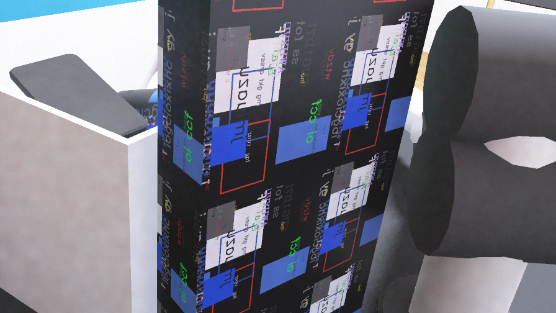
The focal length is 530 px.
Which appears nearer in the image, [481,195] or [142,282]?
[481,195]

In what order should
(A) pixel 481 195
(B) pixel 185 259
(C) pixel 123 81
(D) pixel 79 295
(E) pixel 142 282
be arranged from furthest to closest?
(C) pixel 123 81
(D) pixel 79 295
(E) pixel 142 282
(A) pixel 481 195
(B) pixel 185 259

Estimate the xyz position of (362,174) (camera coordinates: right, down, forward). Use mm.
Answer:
(65, 14, 402)

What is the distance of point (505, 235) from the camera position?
0.389m

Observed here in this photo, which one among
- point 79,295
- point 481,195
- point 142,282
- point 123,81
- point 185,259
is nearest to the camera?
point 185,259

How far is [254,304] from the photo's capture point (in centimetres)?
38.2

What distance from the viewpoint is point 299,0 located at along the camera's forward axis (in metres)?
0.288

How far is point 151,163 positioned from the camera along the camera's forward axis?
372 millimetres

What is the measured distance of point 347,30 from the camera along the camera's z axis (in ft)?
1.059

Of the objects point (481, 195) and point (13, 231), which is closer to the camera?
point (481, 195)

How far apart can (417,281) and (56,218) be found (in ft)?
1.049

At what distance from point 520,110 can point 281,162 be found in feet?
0.570

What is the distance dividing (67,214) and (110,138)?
0.098 metres

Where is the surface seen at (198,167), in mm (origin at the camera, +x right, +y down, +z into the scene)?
(-45, 6, 297)

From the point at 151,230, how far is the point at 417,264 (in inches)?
14.01

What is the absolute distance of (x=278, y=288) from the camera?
39.3cm

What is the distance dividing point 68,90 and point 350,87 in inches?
12.16

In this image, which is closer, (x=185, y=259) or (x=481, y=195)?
(x=185, y=259)

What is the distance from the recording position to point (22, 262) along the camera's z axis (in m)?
0.478

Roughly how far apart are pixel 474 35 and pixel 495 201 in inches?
4.69

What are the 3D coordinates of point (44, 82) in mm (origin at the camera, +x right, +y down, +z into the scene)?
(-233, -73, 524)

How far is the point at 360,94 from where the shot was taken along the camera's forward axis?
0.358 meters

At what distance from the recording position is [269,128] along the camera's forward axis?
12.37 inches
